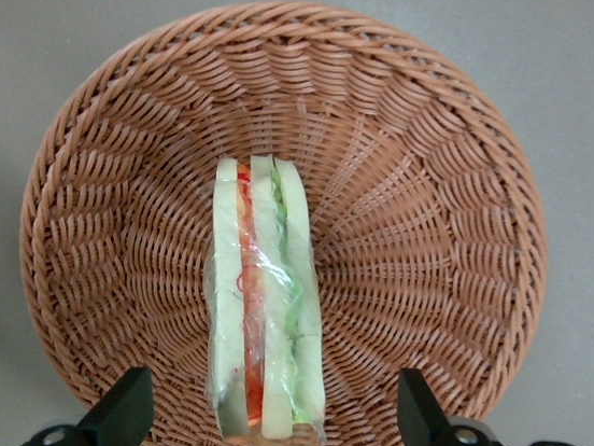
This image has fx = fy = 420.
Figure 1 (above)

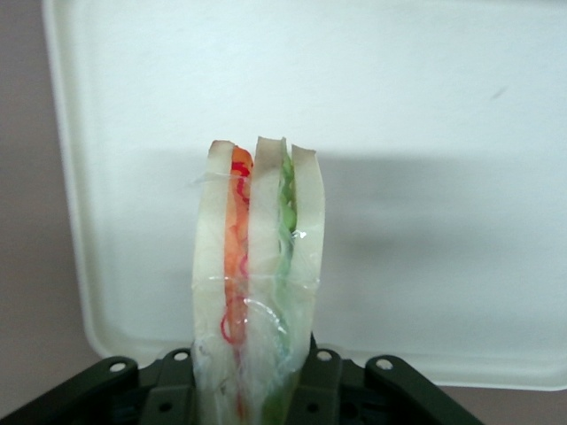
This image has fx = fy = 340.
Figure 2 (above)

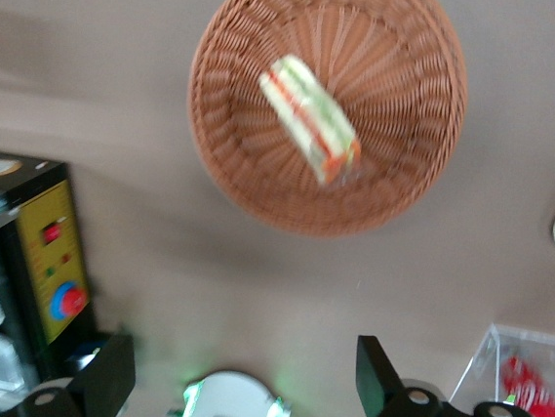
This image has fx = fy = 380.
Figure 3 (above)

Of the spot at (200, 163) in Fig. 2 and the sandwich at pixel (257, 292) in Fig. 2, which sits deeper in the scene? spot at (200, 163) in Fig. 2
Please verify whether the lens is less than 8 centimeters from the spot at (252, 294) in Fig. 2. no
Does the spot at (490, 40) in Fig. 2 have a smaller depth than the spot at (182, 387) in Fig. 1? yes
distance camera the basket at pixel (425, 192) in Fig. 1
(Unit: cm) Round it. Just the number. 26
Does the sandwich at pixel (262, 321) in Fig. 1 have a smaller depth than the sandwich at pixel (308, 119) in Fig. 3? yes
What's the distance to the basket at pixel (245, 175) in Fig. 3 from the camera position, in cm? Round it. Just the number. 48
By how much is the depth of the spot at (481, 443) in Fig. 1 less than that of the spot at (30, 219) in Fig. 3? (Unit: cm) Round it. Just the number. 38
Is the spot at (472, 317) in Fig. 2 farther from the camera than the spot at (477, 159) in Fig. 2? yes
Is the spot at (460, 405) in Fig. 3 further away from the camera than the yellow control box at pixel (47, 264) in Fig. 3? yes
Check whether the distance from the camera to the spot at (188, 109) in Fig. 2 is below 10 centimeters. no
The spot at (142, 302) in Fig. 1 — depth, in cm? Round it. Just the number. 29
